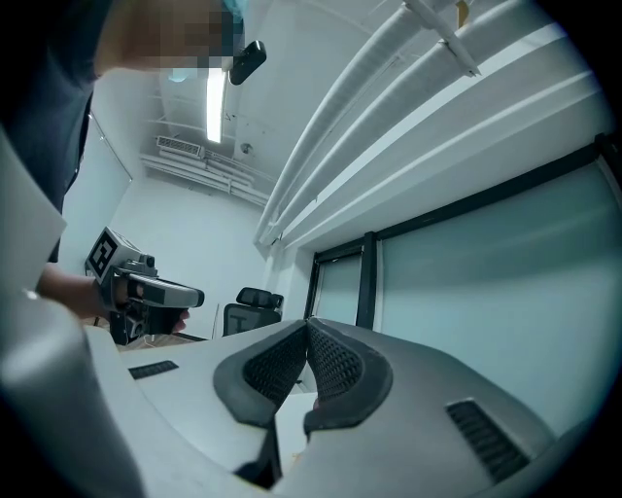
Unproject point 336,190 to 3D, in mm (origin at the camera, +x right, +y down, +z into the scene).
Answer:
(221, -470, 1157)

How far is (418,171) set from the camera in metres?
0.624

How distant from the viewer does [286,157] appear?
2.384 metres

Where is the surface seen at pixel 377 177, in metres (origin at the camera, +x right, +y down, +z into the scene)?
(0.458, -0.471, 0.890)

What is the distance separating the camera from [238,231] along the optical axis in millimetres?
2782

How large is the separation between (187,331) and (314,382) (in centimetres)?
225.0

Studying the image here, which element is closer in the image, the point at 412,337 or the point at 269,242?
the point at 412,337

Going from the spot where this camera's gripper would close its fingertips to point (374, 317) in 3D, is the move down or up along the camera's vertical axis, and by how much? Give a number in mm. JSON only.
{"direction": "down", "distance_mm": 485}

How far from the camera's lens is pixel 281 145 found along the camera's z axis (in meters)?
2.177

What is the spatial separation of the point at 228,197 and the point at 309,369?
3.340 metres

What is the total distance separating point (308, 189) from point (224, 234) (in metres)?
2.225

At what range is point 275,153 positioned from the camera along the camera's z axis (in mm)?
2330

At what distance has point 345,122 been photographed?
4.941ft

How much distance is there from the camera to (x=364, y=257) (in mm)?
1188

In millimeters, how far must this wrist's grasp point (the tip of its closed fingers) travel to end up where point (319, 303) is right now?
1796

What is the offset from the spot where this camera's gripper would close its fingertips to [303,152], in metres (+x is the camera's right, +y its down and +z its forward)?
(-0.032, -0.643, 0.715)

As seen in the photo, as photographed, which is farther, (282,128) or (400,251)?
(282,128)

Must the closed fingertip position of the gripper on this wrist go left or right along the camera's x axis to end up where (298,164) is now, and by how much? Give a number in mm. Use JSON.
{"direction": "left", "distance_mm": 68}

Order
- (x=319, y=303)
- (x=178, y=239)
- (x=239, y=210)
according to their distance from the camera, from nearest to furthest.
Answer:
(x=319, y=303) < (x=178, y=239) < (x=239, y=210)

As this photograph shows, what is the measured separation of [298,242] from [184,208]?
239.3cm

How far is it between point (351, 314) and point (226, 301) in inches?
88.27

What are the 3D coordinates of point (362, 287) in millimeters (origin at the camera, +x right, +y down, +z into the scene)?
(420, 320, 1104)

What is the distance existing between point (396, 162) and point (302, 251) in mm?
1506

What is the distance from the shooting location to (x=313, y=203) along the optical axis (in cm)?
152.5

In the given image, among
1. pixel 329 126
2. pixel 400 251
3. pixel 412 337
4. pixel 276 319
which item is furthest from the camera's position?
pixel 276 319

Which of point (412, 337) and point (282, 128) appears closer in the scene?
point (412, 337)

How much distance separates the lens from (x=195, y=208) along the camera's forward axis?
2419 millimetres
